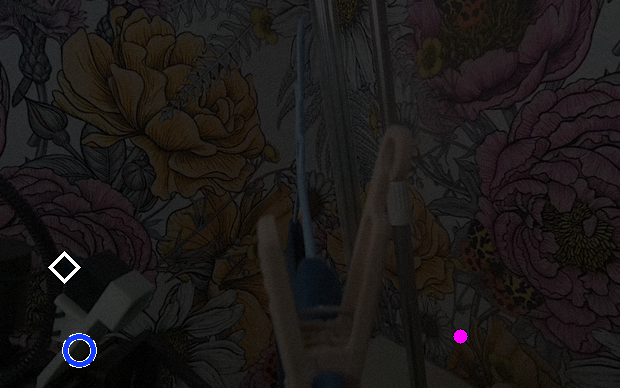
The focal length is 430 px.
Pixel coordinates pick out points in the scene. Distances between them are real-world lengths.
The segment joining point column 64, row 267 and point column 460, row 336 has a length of 67.9 centimeters.
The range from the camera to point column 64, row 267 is 33.6 centimeters.
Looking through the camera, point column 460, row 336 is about 78.8 centimeters away.
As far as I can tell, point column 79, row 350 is 30.9 centimeters from the camera.
